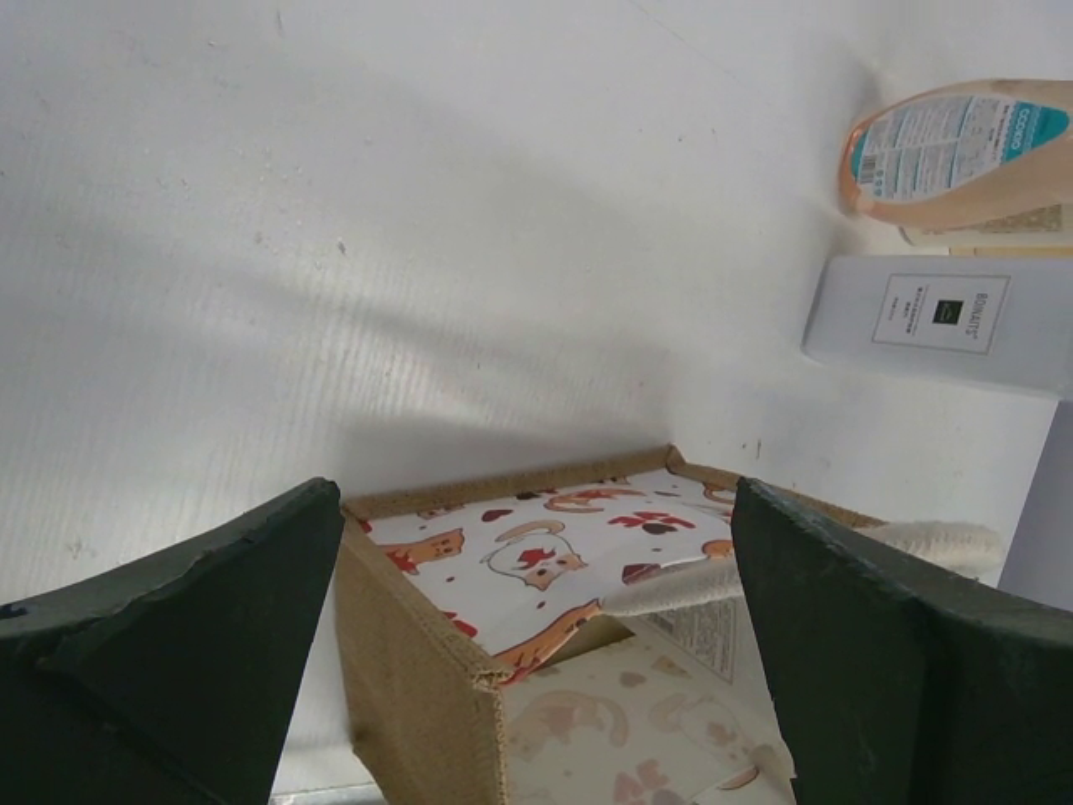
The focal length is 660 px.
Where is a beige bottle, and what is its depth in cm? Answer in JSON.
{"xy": [966, 155], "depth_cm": 38.8}
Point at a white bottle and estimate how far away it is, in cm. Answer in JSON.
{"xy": [969, 319], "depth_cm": 38.2}
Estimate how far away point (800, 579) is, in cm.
10.6
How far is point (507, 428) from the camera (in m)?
0.356
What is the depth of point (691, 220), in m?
0.395
